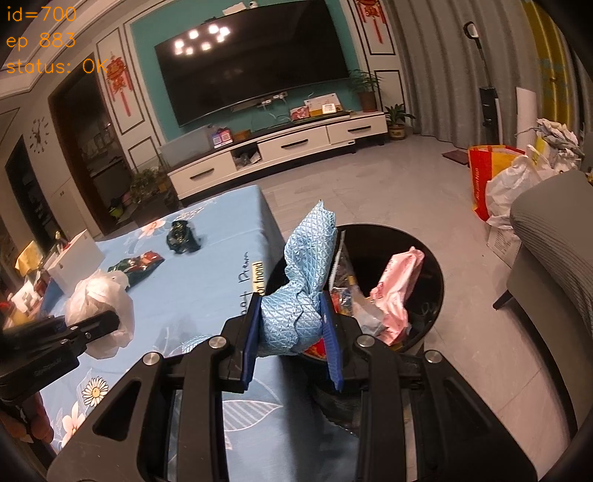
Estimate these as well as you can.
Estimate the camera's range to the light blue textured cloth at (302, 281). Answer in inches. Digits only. 4.8
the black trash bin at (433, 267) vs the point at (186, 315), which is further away point at (186, 315)
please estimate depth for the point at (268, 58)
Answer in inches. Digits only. 60.8
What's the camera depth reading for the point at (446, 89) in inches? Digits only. 55.4
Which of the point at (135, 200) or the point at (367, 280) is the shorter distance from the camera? point at (367, 280)
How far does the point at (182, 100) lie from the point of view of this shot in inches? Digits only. 63.3
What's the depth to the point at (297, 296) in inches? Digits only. 4.5
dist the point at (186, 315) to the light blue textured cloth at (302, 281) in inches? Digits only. 9.7
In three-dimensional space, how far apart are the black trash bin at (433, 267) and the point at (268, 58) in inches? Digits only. 84.5
